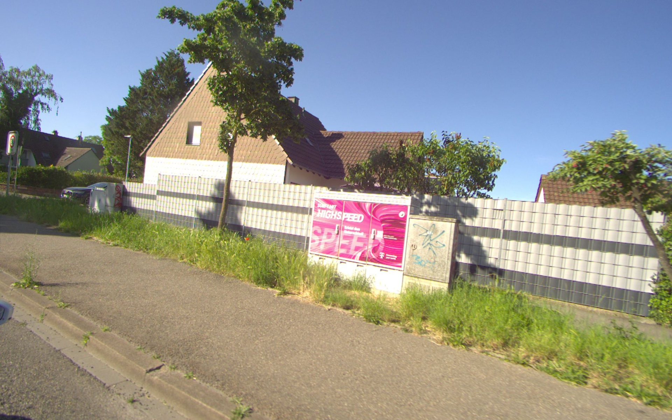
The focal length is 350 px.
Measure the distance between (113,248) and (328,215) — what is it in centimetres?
495

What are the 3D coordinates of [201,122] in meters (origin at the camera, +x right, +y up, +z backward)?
(-6.61, 4.52, -16.76)

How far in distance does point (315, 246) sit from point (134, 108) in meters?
40.1

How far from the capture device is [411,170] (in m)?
8.85

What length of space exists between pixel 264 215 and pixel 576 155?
8.55 m

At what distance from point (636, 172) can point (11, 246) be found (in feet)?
33.7

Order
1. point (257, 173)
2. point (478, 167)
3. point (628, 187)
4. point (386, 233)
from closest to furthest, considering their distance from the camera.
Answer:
point (628, 187)
point (386, 233)
point (478, 167)
point (257, 173)

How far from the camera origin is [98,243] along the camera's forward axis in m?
8.10

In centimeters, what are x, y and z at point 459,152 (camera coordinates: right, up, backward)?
(290, 153, -823)

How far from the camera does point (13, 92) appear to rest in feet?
141

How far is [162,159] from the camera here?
701 inches

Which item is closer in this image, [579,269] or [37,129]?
[579,269]

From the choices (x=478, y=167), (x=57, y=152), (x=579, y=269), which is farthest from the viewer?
(x=57, y=152)

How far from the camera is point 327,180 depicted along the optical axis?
741 inches

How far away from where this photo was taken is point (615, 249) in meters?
6.34

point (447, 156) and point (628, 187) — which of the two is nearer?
point (628, 187)

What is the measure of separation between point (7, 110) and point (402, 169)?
51.3 m

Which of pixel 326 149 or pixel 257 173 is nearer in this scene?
pixel 257 173

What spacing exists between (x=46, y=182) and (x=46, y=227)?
67.5 feet

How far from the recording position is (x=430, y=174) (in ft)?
30.8

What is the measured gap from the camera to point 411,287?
5352 mm

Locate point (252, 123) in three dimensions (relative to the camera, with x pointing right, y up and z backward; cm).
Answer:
(-185, 202, -751)

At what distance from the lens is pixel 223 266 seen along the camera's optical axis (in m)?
6.01
